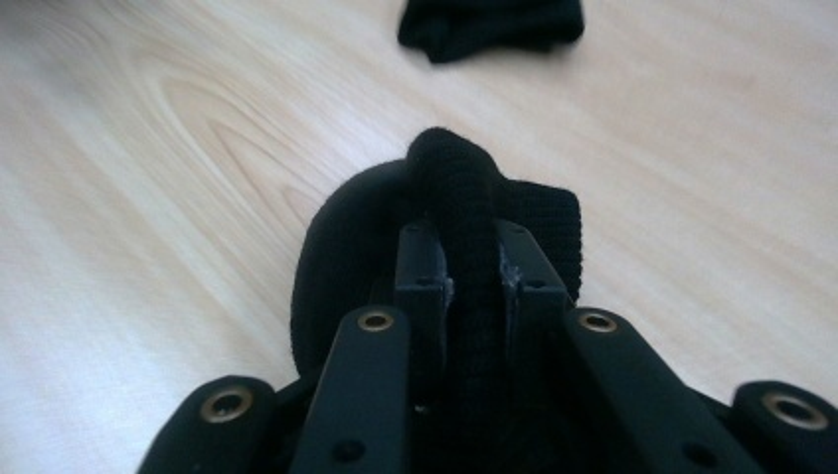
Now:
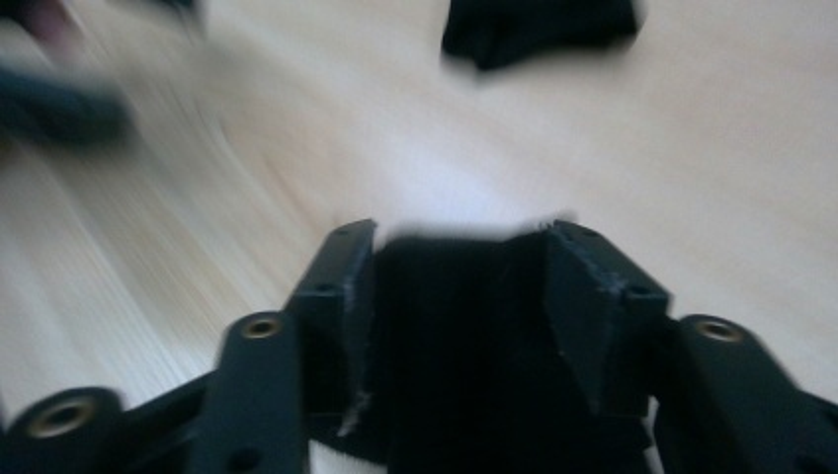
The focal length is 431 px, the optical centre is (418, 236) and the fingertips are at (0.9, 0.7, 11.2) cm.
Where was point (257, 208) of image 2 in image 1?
[205, 178]
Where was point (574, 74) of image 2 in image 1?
[519, 72]
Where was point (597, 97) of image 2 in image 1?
[539, 96]
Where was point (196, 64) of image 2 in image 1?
[138, 14]
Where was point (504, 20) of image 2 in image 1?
[460, 11]
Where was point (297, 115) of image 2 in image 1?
[248, 83]
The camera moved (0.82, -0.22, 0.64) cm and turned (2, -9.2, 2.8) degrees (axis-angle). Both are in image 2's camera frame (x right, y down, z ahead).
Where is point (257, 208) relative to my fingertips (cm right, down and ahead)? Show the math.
Same point in image 1: (205, 178)
Lens distortion: small
With the camera's turn undone = (205, 178) rotated by (-2, 9.2, -2.8) degrees = (284, 205)
Disparity in x = 284 - 257 = 27 px
Pixels from centre = 284 - 418 = -134 px
Depth = (focal length * move right - pixels from centre * move ahead) / disparity = (431 * 0.82 - (-134) * 0.64) / 27 = (353.42 - (-85.76)) / 27 = 439.18 / 27 = 16.3 cm
Right of the camera = (x - centre x) * depth / focal length = (257 - 418) * 16.3 / 431 = -6.1 cm
Down from the camera = (y - centre y) * depth / focal length = (208 - 236) * 16.3 / 431 = -1.1 cm
Offset = (right, down, depth) - fingertips = (-6.1, -1.1, 16.3) - (0.9, 0.7, 11.2) = (-7.0, -1.8, 5.1) cm
Would closing now pinch that exact spot? no
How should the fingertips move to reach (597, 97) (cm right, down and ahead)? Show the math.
Same point in image 1: (539, 96)
Lens distortion: small, but the point shifts too little to triangulate reliably
Depth ~ 19.3 cm
Right of the camera = (x - centre x) * depth / focal length = (597 - 418) * 19.3 / 431 = 8.0 cm
Down from the camera = (y - centre y) * depth / focal length = (97 - 236) * 19.3 / 431 = -6.2 cm
Offset = (right, down, depth) - fingertips = (8.0, -6.2, 19.3) - (0.9, 0.7, 11.2) = (7.1, -6.9, 8.1) cm
Would closing now pinch that exact spot? no
